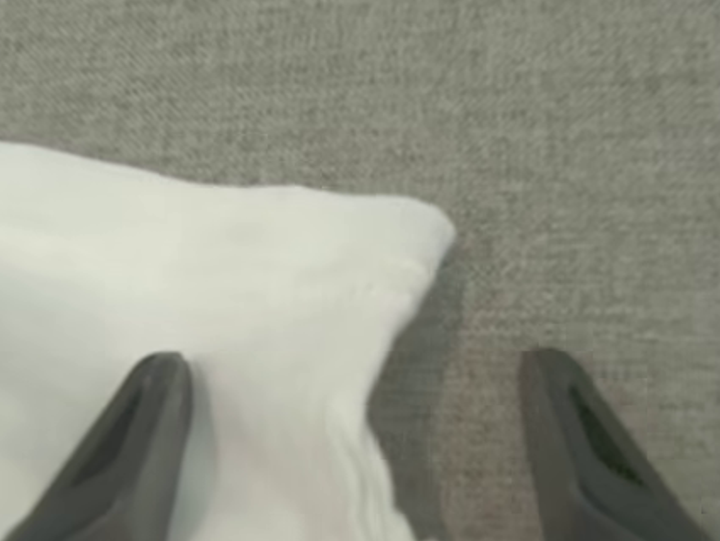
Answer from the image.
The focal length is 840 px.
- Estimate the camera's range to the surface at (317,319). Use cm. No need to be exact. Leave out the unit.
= 10
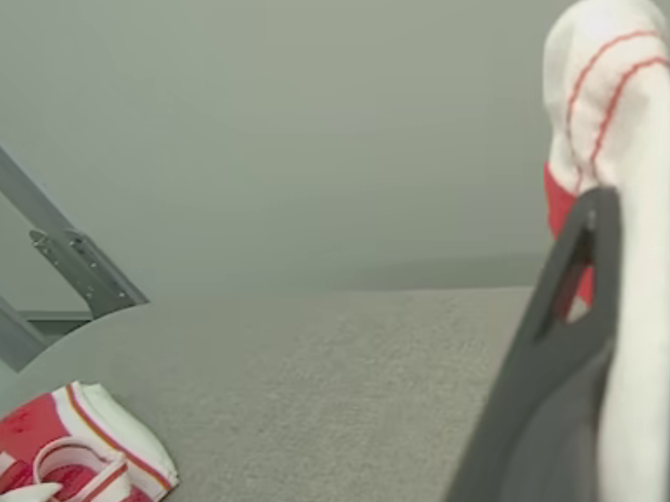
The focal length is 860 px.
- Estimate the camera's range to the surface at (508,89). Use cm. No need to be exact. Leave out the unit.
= 66
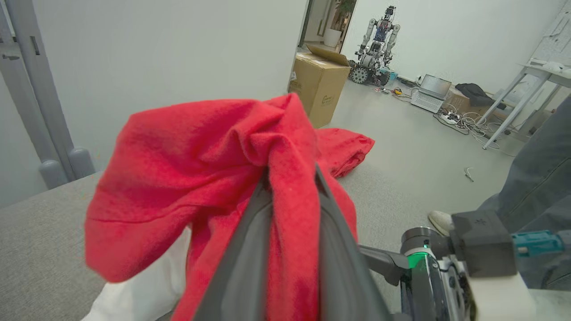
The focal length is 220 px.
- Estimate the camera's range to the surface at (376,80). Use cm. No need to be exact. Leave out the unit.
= 265
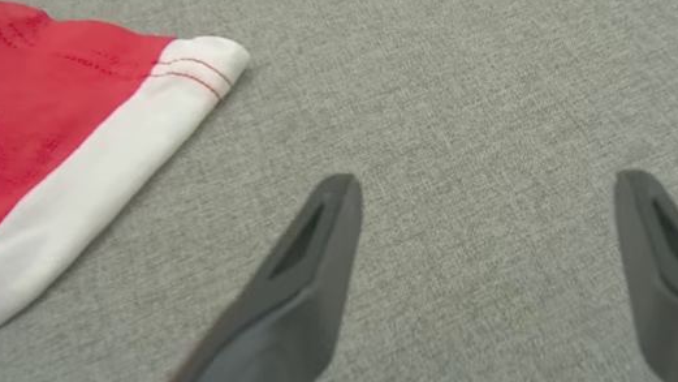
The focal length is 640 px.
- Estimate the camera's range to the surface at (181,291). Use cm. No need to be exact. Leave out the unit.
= 17
